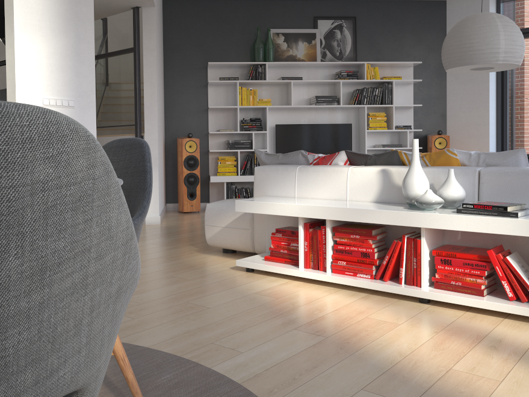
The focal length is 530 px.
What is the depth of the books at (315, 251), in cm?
348.8
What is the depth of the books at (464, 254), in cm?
291.2
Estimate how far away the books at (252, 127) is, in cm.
750.4
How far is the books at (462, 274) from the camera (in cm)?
288.1
